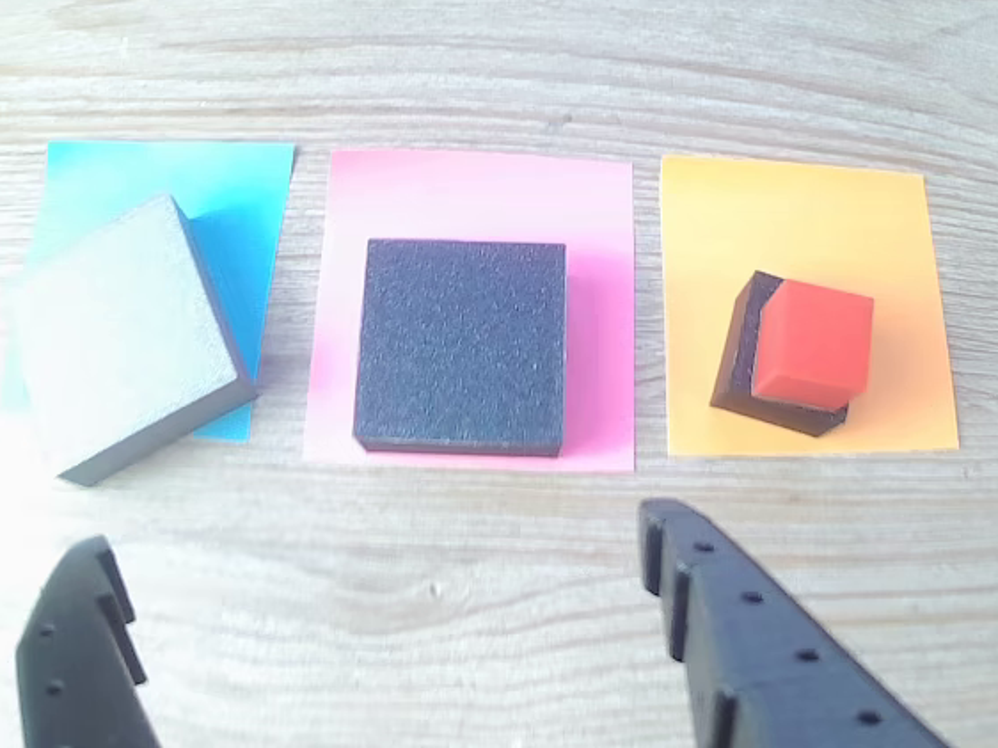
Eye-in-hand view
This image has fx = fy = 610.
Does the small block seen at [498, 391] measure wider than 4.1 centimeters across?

Yes

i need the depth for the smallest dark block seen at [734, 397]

28.9 centimeters

